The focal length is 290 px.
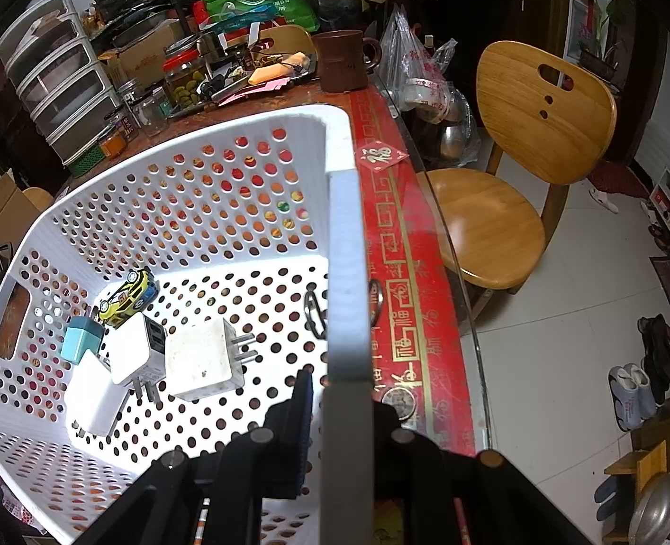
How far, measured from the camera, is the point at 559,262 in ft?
3.466

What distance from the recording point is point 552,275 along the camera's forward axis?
1.027 m

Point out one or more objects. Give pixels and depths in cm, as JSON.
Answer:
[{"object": "wooden chair", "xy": [499, 225], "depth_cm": 69.5}, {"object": "yellow toy car", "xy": [127, 294], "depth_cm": 21.4}]

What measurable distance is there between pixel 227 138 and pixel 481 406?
0.229 metres

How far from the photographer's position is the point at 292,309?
205 millimetres

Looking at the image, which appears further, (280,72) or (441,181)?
(441,181)

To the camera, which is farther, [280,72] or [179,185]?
[280,72]

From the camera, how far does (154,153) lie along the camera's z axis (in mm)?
153

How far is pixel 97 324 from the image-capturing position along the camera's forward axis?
0.694ft

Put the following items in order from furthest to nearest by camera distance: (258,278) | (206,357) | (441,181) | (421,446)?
(441,181)
(258,278)
(206,357)
(421,446)

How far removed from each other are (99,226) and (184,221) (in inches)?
3.71

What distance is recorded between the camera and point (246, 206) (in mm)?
194

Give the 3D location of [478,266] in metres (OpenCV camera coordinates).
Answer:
(0.341, -0.021, 0.633)

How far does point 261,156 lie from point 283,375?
138mm

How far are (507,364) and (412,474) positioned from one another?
1040mm

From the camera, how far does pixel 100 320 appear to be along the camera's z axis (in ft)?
0.742

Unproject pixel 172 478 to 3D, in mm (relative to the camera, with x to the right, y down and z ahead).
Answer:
(-41, 50, 51)

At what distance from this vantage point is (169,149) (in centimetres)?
15.2
